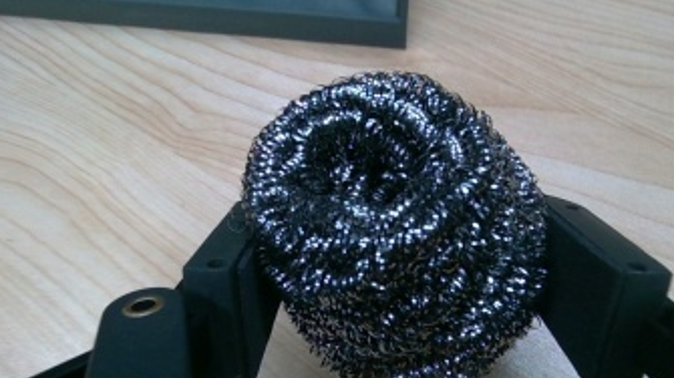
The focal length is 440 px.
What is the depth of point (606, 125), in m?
0.153
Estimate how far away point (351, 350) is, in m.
0.075
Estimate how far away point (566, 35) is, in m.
0.175
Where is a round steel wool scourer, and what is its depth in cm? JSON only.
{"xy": [397, 143], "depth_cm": 7.6}
